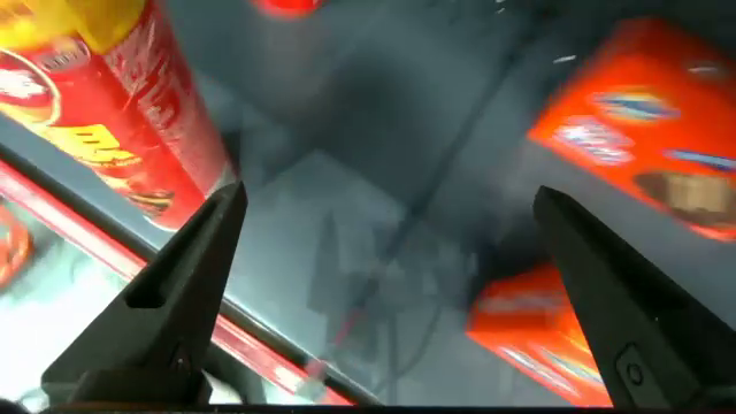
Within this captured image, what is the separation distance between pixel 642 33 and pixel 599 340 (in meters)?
0.258

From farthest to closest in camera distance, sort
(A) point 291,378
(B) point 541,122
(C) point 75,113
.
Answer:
(B) point 541,122 → (A) point 291,378 → (C) point 75,113

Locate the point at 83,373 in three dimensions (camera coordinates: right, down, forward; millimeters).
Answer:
(-47, 28, 63)

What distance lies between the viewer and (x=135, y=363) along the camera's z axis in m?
0.064

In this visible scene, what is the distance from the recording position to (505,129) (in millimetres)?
342

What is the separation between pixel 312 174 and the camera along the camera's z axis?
0.296 m

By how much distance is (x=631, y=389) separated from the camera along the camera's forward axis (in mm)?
80

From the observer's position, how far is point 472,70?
358 mm

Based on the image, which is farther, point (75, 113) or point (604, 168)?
point (604, 168)

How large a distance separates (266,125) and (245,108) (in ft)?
0.074

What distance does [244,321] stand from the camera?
0.250 m

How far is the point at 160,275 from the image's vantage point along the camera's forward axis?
0.085 m

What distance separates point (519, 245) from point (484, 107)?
0.130 m

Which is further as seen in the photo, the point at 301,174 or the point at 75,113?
the point at 301,174

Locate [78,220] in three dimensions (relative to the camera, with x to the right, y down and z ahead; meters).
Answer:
(-0.193, 0.010, 0.252)

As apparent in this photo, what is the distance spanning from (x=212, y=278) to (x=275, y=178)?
199 mm

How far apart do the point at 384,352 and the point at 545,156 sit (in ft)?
0.723

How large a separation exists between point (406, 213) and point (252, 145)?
13.1 cm

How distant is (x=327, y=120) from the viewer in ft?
1.037

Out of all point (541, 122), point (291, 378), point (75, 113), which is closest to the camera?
point (75, 113)

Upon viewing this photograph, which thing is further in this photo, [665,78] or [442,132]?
[442,132]

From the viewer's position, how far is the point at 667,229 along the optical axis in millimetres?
332

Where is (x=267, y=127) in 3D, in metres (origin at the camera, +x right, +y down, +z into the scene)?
(-0.080, -0.063, 0.304)
